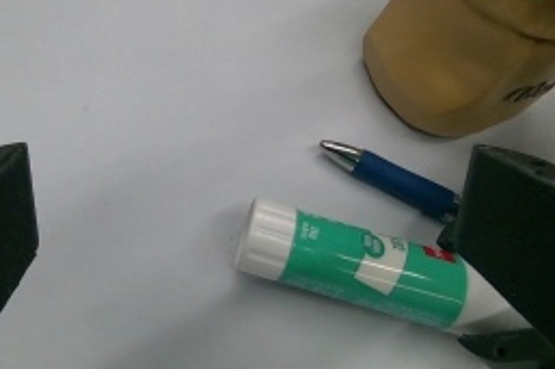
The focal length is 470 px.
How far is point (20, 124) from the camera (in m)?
0.18
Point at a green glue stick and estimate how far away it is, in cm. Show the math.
Location: (372, 270)
Endpoints: (375, 310), (396, 238)
Apparent size = √((396 − 375)² + (310 − 238)²) = 75 px
Real size ≈ 2.4 cm
Distance from the camera = focal length × real size ÷ apparent size = 470 × 2.4 ÷ 75 = 15.0 cm
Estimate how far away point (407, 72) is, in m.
0.19
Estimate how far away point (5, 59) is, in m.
0.20
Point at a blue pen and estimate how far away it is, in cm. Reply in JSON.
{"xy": [420, 193], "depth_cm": 18.0}
